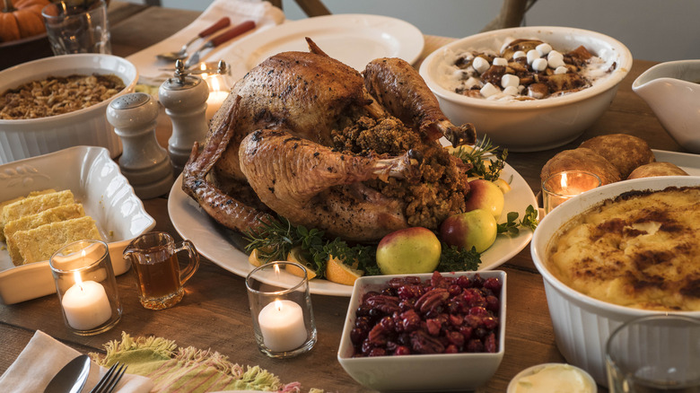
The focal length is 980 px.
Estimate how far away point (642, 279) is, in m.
0.84
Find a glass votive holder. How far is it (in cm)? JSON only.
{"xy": [86, 287], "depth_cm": 99.8}
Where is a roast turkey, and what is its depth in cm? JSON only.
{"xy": [330, 149], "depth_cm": 101.8}
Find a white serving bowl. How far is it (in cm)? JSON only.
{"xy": [537, 112], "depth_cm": 117.8}
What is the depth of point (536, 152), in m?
1.26
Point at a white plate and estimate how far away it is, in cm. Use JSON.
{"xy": [240, 266], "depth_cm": 102.3}
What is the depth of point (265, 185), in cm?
104.8
